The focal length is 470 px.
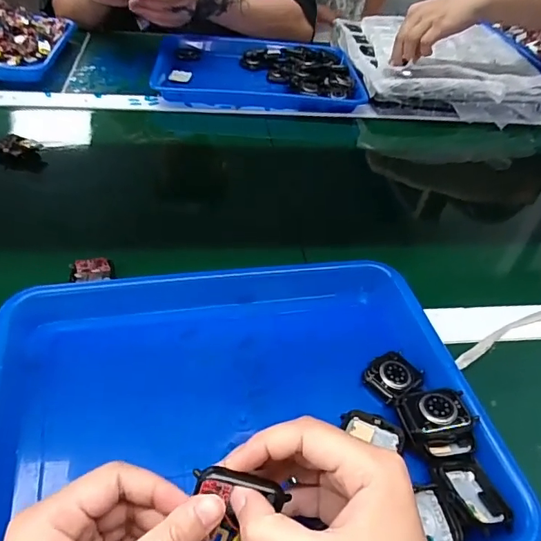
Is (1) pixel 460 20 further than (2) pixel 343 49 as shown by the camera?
No

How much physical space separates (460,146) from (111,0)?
2.012 ft

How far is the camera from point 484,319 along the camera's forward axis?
1.451ft

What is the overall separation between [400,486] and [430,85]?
26.28 inches

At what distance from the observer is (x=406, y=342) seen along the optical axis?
380 mm

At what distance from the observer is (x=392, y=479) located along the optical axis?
0.206 m

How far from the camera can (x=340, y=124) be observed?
0.771m

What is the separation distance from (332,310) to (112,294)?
0.184 m

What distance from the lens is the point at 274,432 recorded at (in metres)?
0.223

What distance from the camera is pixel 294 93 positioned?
2.355 ft

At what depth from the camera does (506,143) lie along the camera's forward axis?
0.784 m

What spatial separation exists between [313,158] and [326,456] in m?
1.926

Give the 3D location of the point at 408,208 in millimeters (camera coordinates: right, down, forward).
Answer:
(605, -271, 2043)

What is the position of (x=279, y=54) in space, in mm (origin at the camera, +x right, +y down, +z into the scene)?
(16, -388, 837)

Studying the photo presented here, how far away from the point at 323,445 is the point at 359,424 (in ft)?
0.406

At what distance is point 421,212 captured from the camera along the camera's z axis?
2.001 m

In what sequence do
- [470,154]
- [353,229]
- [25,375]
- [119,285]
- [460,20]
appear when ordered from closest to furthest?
[25,375] < [119,285] < [460,20] < [470,154] < [353,229]

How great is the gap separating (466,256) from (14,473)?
1.866 m

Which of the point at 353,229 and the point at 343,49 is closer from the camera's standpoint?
the point at 343,49

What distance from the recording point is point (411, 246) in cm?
210.9

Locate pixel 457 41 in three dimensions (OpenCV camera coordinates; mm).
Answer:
(357, -438, 891)

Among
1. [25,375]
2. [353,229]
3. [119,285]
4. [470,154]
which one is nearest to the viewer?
[25,375]

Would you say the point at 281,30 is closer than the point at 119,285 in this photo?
No
